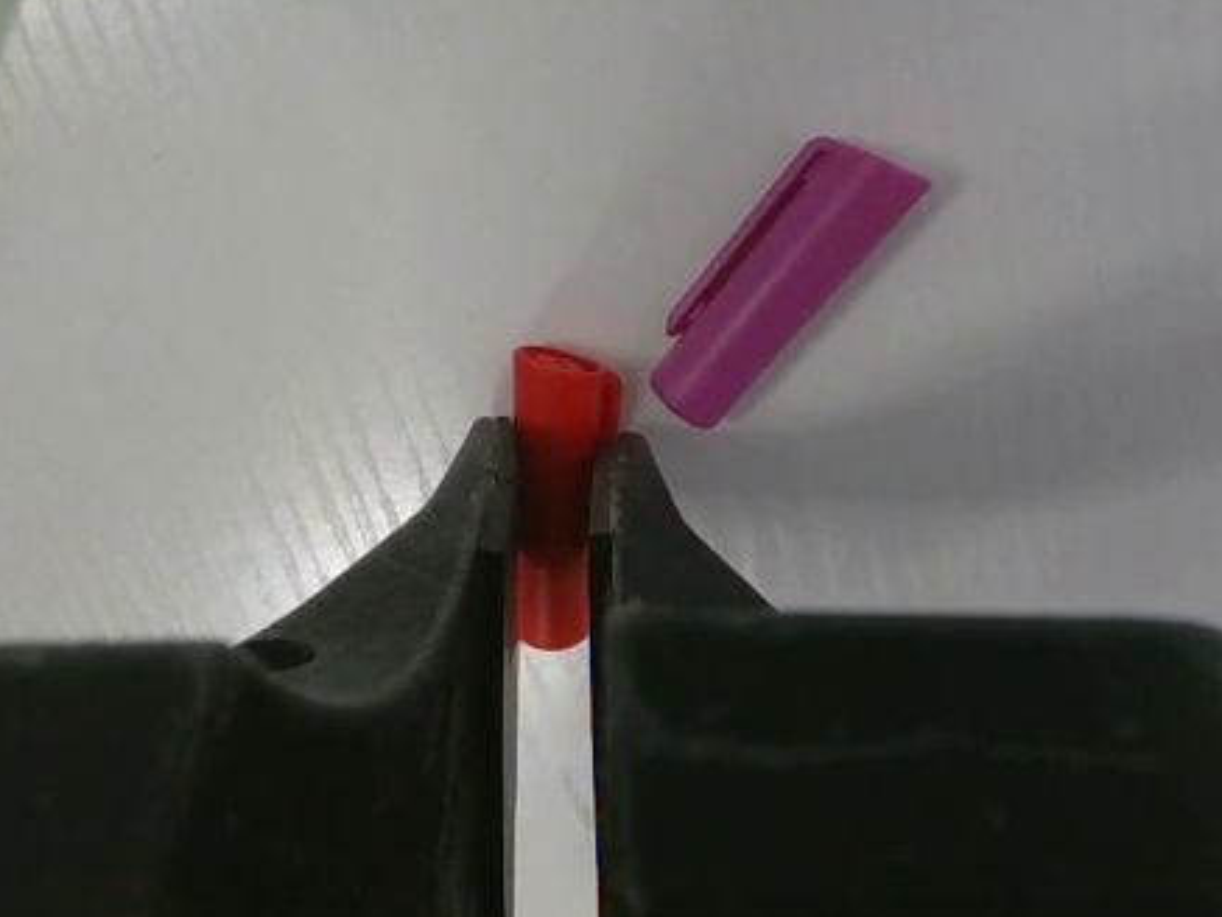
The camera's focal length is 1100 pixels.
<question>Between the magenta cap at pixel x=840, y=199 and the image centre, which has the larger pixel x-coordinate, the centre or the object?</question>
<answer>the object</answer>
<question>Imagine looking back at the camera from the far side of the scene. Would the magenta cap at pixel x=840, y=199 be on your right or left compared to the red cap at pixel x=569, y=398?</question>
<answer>left</answer>
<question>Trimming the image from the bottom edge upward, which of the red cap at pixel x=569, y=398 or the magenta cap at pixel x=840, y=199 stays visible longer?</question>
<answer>the magenta cap</answer>
